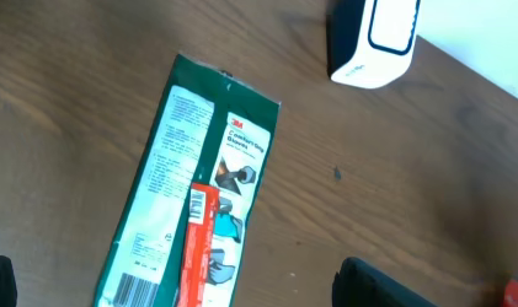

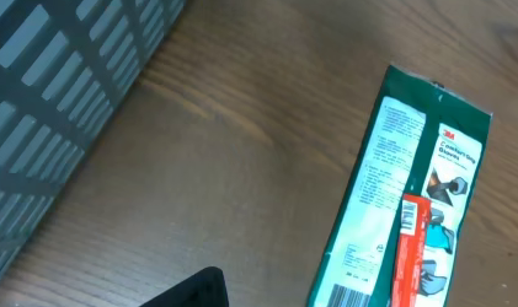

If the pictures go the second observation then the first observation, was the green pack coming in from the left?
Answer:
No.
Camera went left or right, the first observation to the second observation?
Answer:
Left.
